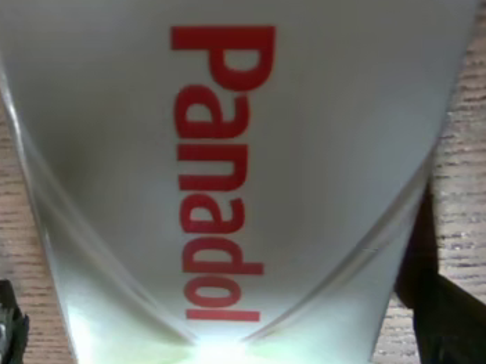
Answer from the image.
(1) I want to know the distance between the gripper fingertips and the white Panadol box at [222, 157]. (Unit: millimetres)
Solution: 53 millimetres
